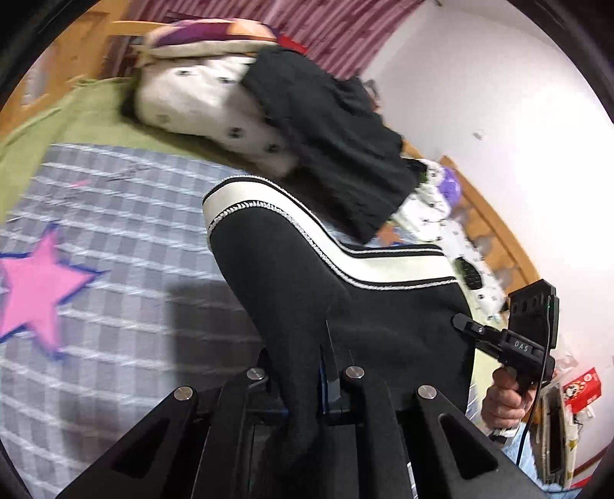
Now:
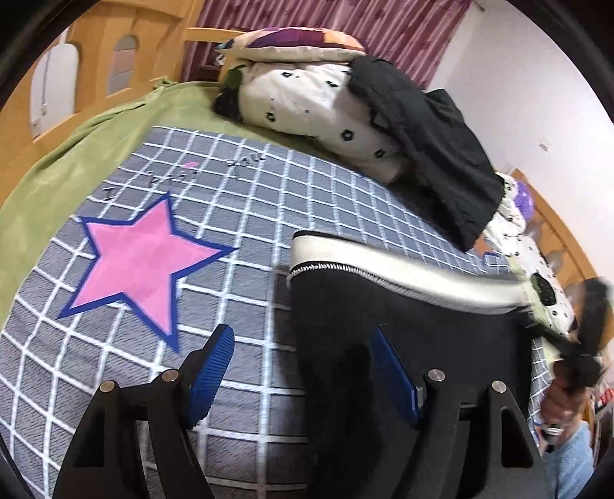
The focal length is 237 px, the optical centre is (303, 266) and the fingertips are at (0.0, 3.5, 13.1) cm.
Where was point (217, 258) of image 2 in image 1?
[85, 284]
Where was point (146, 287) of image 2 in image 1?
[39, 316]
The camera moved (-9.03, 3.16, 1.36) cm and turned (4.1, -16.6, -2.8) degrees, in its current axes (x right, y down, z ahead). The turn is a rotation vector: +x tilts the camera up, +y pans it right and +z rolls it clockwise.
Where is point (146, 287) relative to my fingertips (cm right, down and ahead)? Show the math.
In image 1: (39, 316)
Lens distortion: too large to triangulate
Depth ≈ 17.4 cm
Right of the camera ≈ -13.7 cm
Down from the camera ≈ 1.8 cm
From the fingertips = (right, down, depth) − fingertips = (-13.7, 1.8, 17.4) − (0.0, 3.5, 13.1) = (-13.7, -1.7, 4.3) cm
Between the fingers? no
